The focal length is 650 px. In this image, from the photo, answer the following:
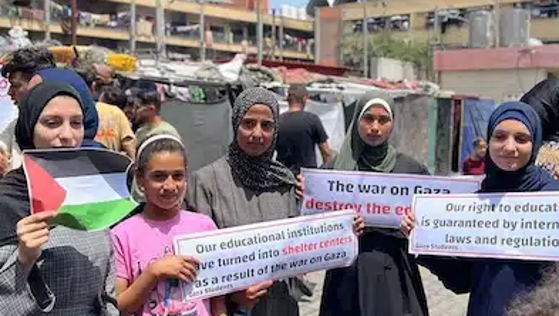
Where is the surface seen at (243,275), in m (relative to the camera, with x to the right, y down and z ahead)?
(-0.14, 0.48, 2.66)

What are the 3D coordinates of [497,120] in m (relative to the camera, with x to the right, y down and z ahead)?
(0.90, -0.15, 2.63)

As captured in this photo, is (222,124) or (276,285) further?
(222,124)

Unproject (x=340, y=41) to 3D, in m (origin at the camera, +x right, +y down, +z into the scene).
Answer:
(5.23, -9.90, 54.78)

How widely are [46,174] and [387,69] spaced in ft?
85.6

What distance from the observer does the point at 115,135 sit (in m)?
5.02

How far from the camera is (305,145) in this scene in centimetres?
673

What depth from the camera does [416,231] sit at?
289 cm

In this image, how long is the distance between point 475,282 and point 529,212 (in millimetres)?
377

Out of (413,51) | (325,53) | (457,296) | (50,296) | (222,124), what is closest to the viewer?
(50,296)

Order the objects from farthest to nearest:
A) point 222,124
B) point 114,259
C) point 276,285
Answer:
point 222,124, point 276,285, point 114,259

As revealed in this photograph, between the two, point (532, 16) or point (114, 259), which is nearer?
point (114, 259)

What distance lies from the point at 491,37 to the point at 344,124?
68.7ft

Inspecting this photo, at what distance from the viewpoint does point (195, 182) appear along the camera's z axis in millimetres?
2841

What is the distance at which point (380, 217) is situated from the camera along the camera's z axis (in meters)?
3.07

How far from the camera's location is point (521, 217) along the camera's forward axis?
2.66 meters

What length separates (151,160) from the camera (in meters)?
2.45

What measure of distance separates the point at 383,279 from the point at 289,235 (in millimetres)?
532

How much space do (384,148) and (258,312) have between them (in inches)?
40.6

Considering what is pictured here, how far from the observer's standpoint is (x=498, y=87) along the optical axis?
27.7m

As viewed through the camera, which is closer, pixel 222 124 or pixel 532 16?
pixel 222 124

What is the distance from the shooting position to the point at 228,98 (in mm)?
9802

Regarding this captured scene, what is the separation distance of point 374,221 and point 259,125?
74cm
